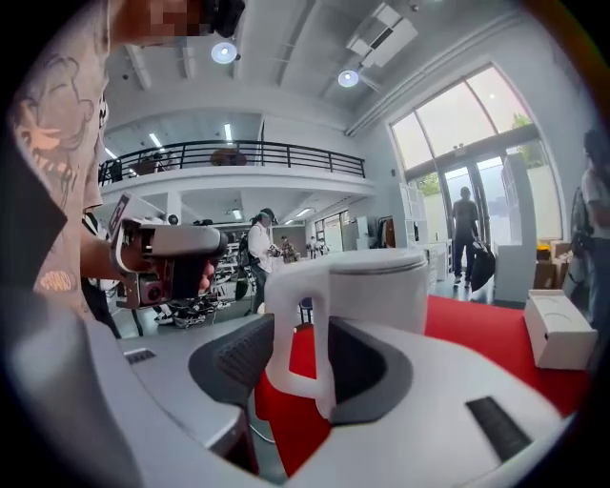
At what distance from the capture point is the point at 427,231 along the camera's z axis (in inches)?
88.51

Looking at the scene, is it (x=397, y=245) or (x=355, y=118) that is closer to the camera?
(x=397, y=245)

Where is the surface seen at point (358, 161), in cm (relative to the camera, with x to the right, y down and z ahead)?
(147.1, -225.2, 354.7)

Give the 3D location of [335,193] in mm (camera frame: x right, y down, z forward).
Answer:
(707, -1203, 3337)

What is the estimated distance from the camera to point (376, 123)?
298.6 centimetres

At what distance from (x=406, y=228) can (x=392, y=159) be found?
2.037m

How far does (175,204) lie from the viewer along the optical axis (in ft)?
6.550

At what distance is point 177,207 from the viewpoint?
2048 millimetres

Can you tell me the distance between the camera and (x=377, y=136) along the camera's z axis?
10.000 feet

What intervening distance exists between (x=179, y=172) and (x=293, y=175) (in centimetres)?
222.3

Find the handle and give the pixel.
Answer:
[291,329]

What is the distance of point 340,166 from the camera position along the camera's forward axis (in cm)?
340.1

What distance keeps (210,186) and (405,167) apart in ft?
14.252

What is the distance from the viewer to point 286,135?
307.5 cm

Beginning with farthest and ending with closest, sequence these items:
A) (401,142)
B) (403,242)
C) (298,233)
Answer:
1. (298,233)
2. (401,142)
3. (403,242)

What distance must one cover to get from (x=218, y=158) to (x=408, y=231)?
389.2 centimetres

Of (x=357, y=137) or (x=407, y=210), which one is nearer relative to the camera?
(x=407, y=210)

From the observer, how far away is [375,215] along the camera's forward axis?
11.449 feet
